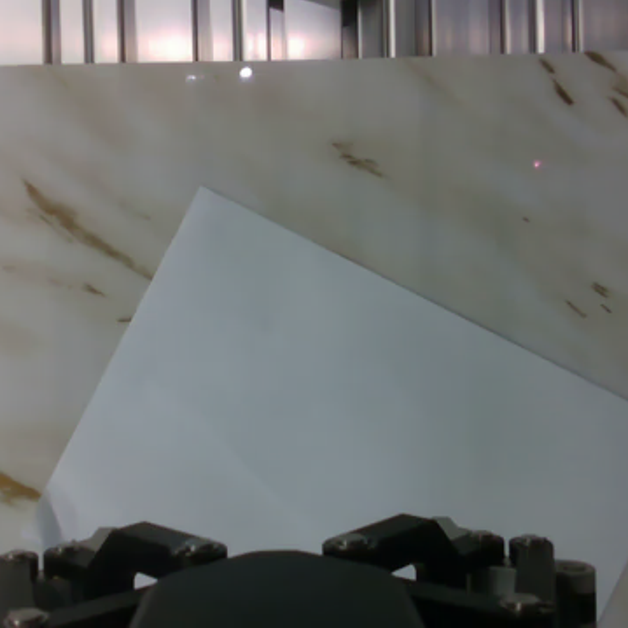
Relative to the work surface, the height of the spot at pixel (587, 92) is 0 cm.
